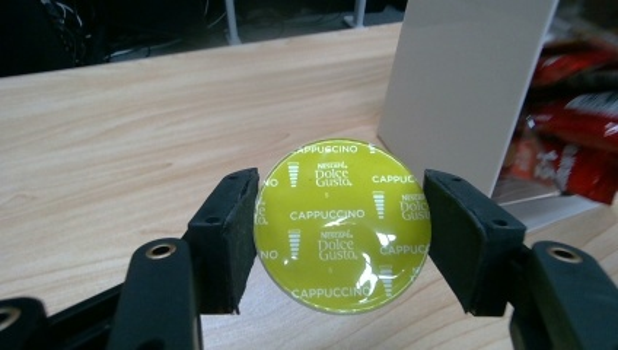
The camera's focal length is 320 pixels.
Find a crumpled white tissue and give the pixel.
I can't spot any crumpled white tissue.
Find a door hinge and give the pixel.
No door hinge in view, so I can't say.
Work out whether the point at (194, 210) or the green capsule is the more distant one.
Of the point at (194, 210) and the green capsule, the one sitting further away is the point at (194, 210).
